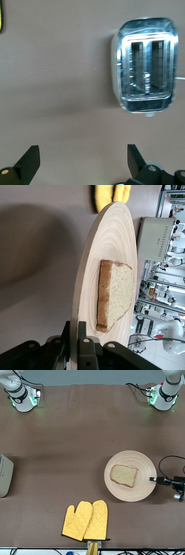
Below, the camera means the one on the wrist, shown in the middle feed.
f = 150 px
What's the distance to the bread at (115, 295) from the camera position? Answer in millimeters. About 247 millimeters.
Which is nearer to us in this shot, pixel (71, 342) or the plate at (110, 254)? Pixel (71, 342).
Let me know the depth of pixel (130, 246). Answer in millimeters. About 302 millimeters.
